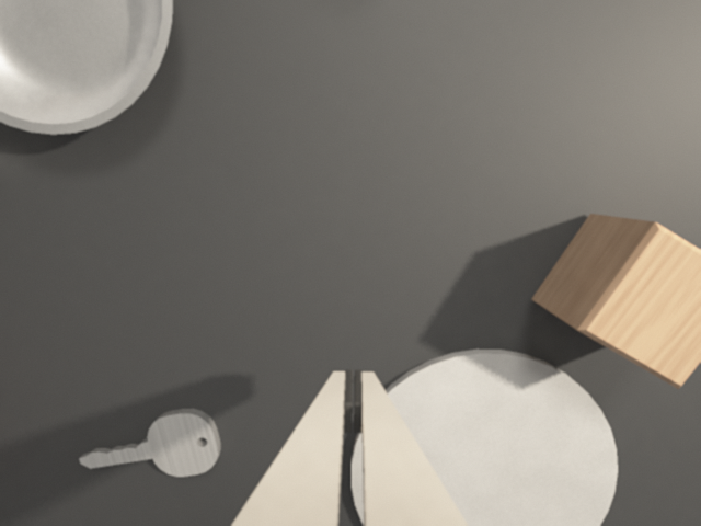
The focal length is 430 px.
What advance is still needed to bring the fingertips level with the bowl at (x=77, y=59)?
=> approx. 0.035 meters
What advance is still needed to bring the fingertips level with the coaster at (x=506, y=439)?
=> approx. 0.027 meters
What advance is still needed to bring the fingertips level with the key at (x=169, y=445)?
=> approx. 0.028 meters
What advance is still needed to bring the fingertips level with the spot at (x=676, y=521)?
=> approx. 0.028 meters
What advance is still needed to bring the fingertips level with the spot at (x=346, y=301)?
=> approx. 0.034 meters
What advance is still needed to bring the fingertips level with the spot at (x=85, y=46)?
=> approx. 0.035 meters
